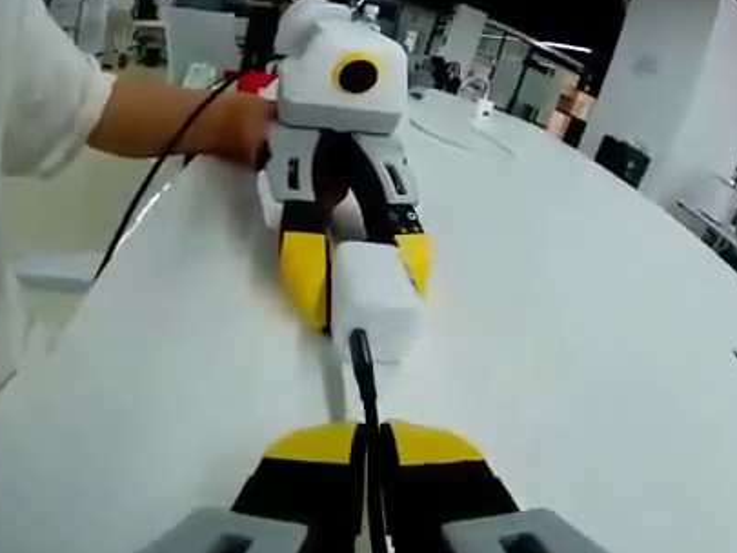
Hit the white pillar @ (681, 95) from its left side, as seen in the image: would it move toward the picture's middle?
no
Reading the photo left to right like a line of English text, do you come to the white pillar before or after the photo's centre?
after
Flicking between left and right images of a stereo camera here, which would appear to jump less: the white adapter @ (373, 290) or the white pillar?
the white pillar
In a camera coordinate system whose z axis points into the scene, would the white adapter sit at a lower z than the white pillar?
yes
With y measured upward from the image's bottom edge, which of the white pillar or the white adapter comes first when sorting by y descending?
the white pillar
